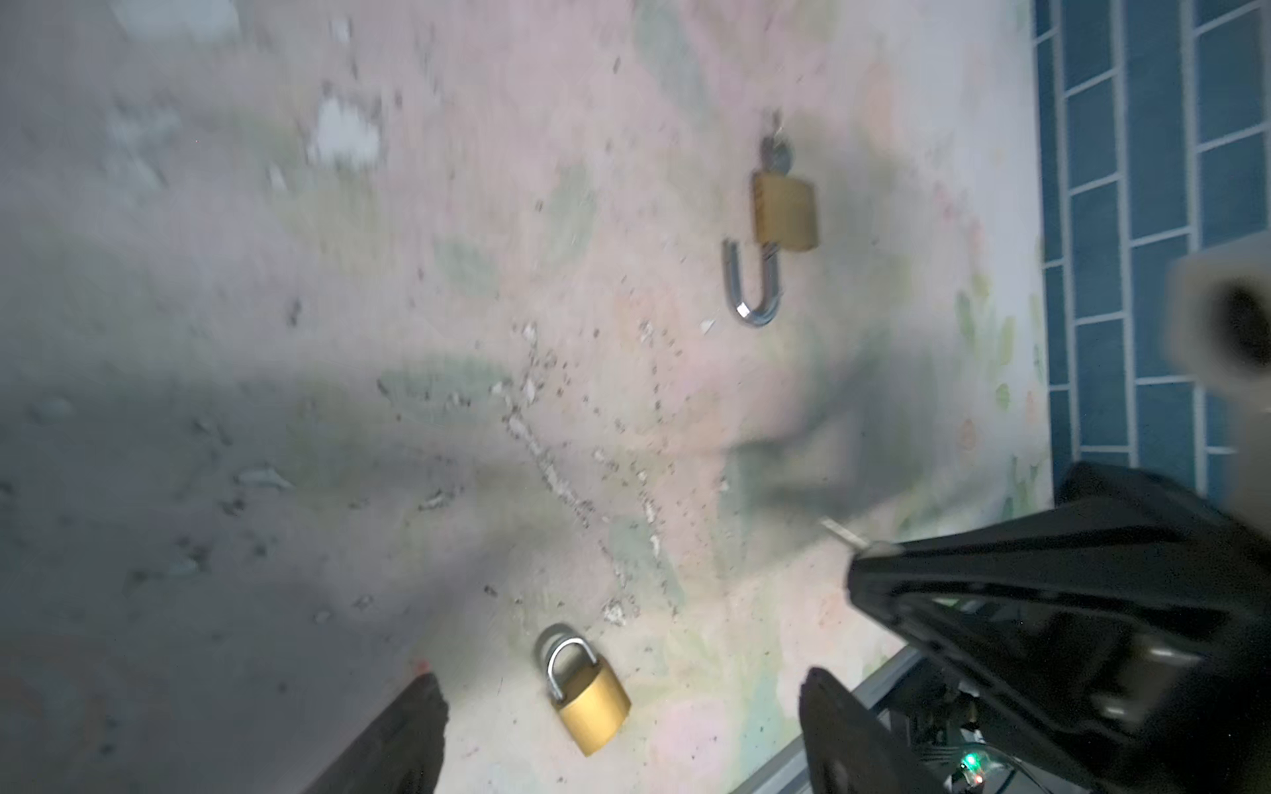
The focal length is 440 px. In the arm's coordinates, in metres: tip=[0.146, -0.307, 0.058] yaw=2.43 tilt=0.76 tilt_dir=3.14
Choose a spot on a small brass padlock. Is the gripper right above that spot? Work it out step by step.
Small brass padlock: pixel (593, 704)
Spot straight below the gripper: (514, 612)
Offset right in the picture ≈ 0.023 m
Offset up in the picture ≈ -0.029 m
Picture right, in the arm's axes = (cos(yaw), sin(yaw)) = (cos(2.43), sin(2.43)) = (-0.757, 0.653)
Picture up, in the arm's axes = (-sin(yaw), cos(yaw)) = (-0.653, -0.757)
Move = offset right * picture right + offset up * picture up = 0.023 * (-0.757, 0.653) + (-0.029) * (-0.653, -0.757) = (0.002, 0.037) m
Target = tip + move = (0.146, -0.307) + (0.002, 0.037) = (0.148, -0.270) m
Distance to move = sqrt(0.002^2 + 0.037^2) = 0.037 m
Lined up (within 0.02 m)? 0.037 >= 0.02, so no
